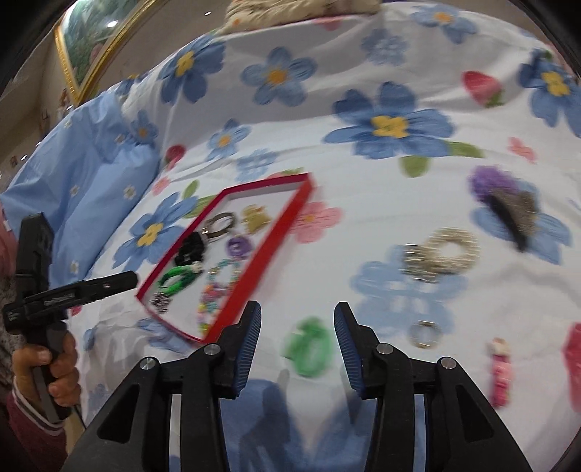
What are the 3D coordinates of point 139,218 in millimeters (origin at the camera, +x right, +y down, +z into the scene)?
(-457, -90, 540)

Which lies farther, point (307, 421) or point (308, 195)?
point (308, 195)

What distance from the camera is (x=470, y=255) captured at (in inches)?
6.98

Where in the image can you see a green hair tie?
(311,350)

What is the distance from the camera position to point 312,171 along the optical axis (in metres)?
0.379

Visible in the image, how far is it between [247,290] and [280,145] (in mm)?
371

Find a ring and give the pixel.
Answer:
[424, 333]

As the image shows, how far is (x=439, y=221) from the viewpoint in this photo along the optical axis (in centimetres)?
22.3

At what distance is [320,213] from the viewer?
0.303m

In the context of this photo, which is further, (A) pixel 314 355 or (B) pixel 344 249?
(B) pixel 344 249

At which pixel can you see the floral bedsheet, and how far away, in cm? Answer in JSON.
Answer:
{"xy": [363, 182], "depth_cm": 31.4}

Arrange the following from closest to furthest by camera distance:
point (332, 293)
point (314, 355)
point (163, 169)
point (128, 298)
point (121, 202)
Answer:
1. point (314, 355)
2. point (332, 293)
3. point (128, 298)
4. point (121, 202)
5. point (163, 169)

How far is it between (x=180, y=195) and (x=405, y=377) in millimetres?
611

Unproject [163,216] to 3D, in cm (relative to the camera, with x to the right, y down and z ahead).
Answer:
(-33.2, -8.2, 49.3)

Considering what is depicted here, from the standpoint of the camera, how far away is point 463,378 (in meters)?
0.055

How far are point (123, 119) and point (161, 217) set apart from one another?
1.920ft

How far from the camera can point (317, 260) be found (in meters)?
0.250

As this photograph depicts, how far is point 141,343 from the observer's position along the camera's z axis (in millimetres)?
201

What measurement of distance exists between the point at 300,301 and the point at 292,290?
19mm

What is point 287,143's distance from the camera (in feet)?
1.544
